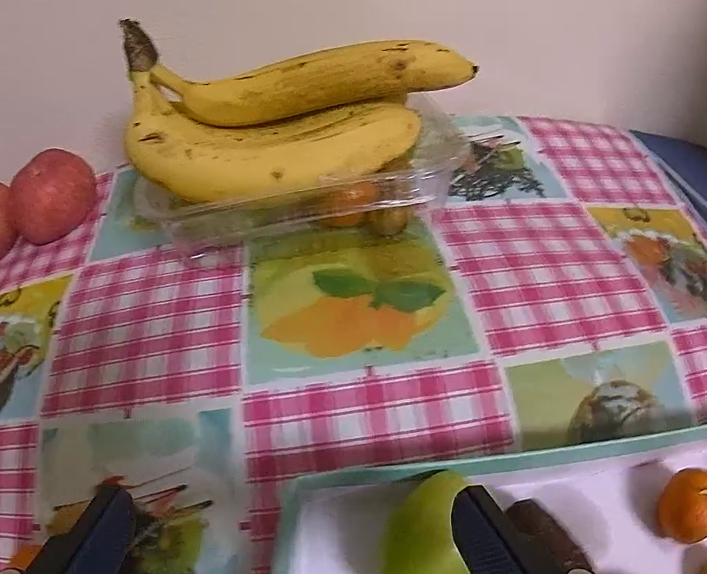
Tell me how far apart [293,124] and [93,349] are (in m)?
0.180

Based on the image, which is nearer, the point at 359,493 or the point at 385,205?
the point at 359,493

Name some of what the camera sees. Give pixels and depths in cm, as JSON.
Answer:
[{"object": "bananas", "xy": [278, 127], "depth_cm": 25.2}]

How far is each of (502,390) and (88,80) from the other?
0.388 meters

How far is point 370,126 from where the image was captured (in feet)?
0.761

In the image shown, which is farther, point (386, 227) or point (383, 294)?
point (386, 227)

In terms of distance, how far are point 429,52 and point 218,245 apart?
17.3 centimetres

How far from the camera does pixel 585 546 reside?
146 mm

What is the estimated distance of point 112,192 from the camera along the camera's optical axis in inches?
12.96

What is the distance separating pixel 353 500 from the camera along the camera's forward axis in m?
0.161

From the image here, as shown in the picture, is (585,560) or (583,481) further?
(583,481)

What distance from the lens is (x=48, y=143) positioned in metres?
0.322

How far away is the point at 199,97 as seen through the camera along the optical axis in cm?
22.7

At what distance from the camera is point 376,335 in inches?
8.44

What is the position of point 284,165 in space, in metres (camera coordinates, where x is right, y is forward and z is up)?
(-0.034, 0.218, 0.064)

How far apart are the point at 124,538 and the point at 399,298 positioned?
0.177 m

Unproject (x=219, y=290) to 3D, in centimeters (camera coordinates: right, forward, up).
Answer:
(-7.7, 24.3, -0.1)

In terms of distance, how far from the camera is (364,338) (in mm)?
213
